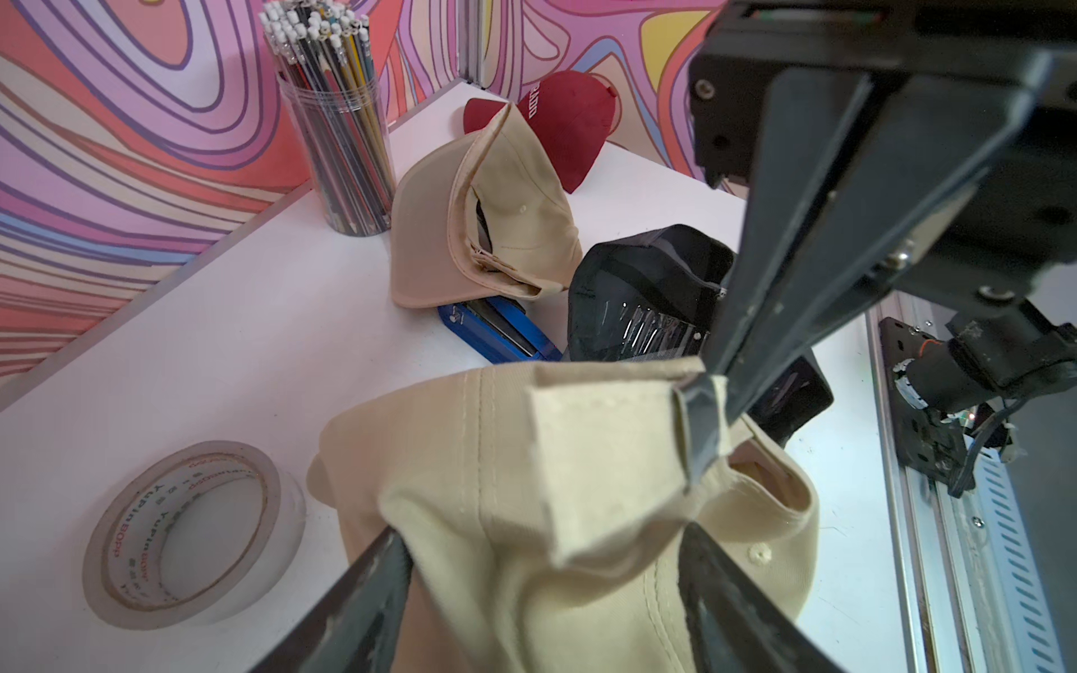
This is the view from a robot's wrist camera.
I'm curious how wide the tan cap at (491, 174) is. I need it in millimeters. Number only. 201
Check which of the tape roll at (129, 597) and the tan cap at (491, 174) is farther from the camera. tan cap
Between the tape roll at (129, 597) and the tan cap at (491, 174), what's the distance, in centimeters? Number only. 39.8
